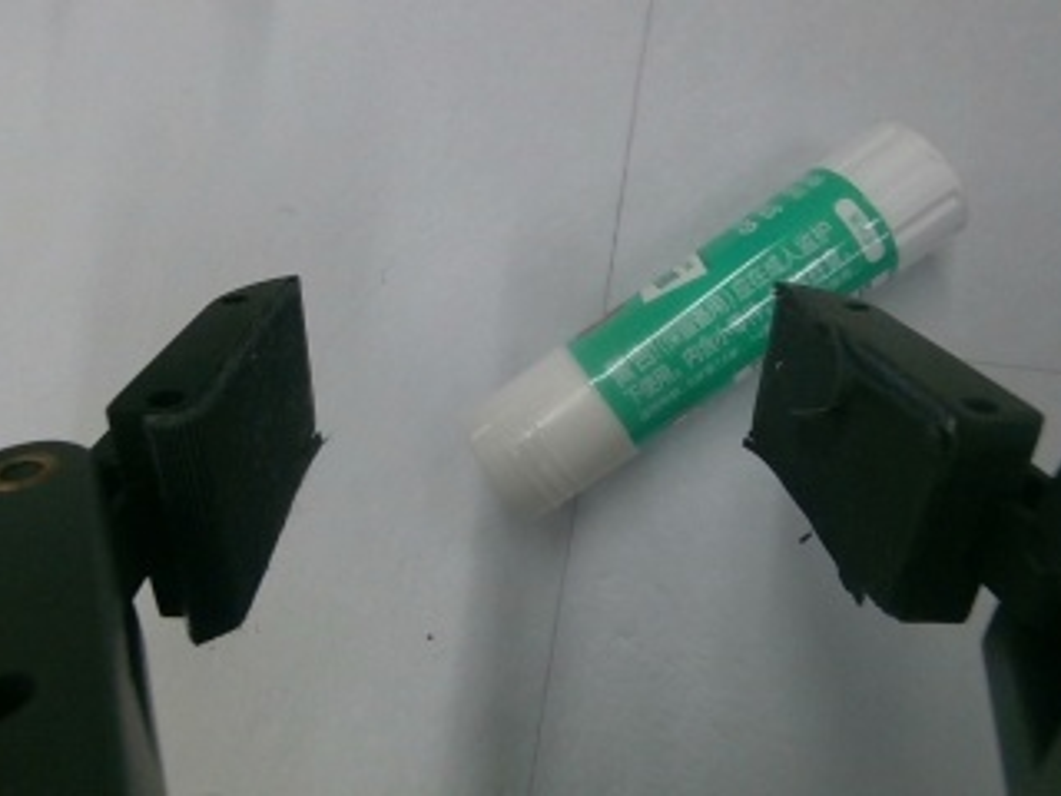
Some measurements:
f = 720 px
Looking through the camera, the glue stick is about 5 inches away.
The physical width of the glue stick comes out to 1 inch.
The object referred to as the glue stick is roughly 4 inches long.
